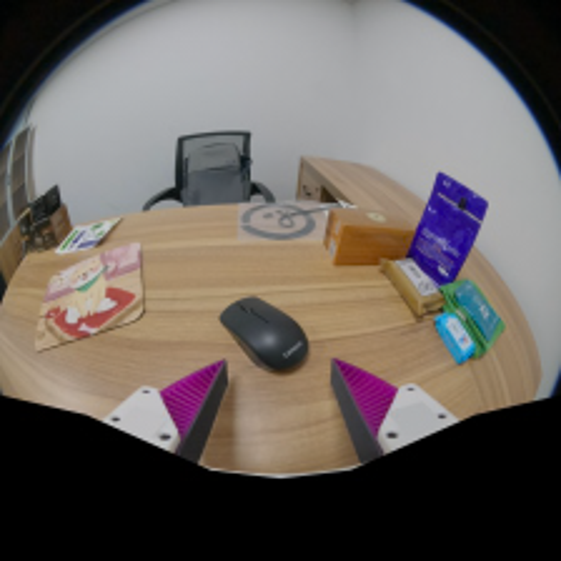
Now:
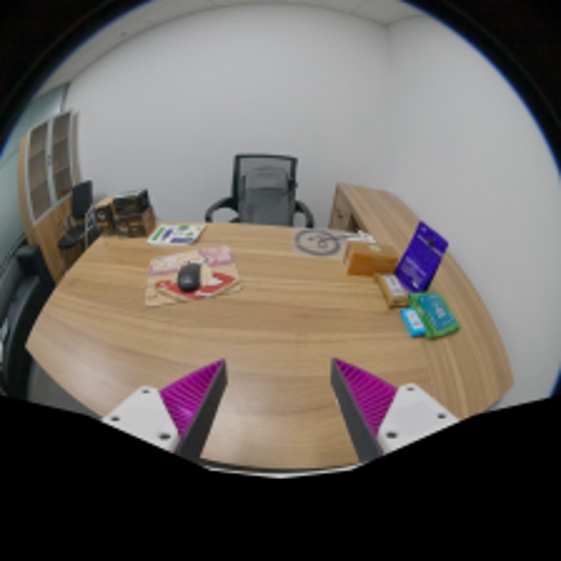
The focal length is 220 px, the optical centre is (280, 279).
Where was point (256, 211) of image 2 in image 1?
[203, 197]
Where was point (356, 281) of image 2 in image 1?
[352, 277]
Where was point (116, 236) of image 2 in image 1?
[36, 250]
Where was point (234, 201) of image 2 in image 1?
[176, 190]
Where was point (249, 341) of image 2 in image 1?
hidden
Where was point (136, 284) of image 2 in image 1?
[33, 314]
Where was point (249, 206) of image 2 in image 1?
[194, 193]
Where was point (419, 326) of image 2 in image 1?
[468, 344]
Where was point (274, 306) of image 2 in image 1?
[196, 350]
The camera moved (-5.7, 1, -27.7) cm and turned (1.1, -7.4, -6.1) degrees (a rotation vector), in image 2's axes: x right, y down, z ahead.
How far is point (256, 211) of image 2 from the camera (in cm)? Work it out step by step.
Match in image 1: (203, 197)
Lens distortion: too large to triangulate
Estimated depth ≈ 125.6 cm
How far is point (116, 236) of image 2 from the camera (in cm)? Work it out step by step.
Match in image 1: (36, 250)
Lens distortion: too large to triangulate
Estimated depth ≈ 69.4 cm
